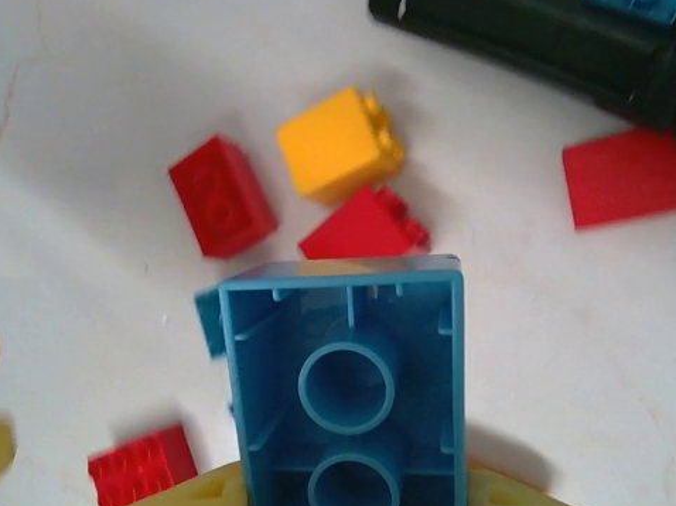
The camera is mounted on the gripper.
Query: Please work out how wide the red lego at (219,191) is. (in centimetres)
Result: 3.6cm.
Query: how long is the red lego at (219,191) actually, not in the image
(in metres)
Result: 0.050m.
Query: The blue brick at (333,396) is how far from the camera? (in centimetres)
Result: 8.5cm.
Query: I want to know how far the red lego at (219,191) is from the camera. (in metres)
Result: 0.251m.
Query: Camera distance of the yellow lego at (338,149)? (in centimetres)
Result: 22.0cm.
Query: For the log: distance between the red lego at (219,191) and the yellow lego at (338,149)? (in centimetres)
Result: 6.4cm.
